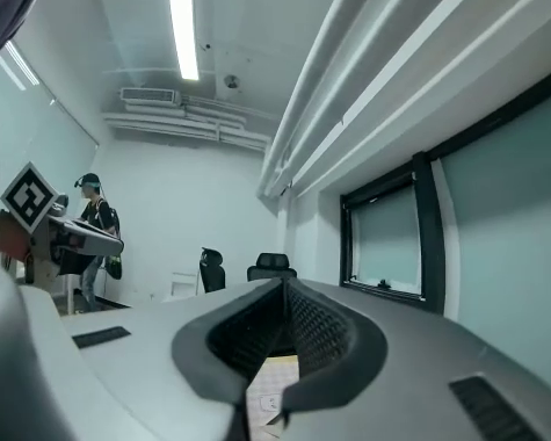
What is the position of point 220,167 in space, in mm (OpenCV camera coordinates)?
(-857, -797, 2582)

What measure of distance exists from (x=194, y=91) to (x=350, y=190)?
2.644 m

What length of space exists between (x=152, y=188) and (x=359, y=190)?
2724mm

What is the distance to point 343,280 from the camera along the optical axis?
153.9 centimetres

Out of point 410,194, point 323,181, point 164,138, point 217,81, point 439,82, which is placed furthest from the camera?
point 164,138

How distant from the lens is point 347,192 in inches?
63.45

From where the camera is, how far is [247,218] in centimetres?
257.0

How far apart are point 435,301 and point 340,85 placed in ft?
4.038

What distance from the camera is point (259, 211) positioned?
2.625 metres

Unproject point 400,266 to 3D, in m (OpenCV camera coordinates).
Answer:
(0.848, 0.344, 1.038)

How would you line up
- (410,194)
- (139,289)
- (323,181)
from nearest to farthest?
(410,194) → (323,181) → (139,289)

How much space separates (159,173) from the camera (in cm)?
235.1

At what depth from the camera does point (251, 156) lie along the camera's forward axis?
8.921ft

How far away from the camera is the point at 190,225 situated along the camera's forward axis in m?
2.372

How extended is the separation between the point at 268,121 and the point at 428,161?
2.500 metres

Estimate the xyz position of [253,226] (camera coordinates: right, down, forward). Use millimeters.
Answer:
(-322, 96, 2571)

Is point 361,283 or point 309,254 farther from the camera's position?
point 309,254

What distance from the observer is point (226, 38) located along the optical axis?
1274mm

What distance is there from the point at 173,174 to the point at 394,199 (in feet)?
9.158

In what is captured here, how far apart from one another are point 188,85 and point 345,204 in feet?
8.973

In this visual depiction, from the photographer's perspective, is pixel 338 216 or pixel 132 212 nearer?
pixel 338 216

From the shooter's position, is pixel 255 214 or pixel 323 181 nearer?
pixel 323 181

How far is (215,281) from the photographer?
5.572ft
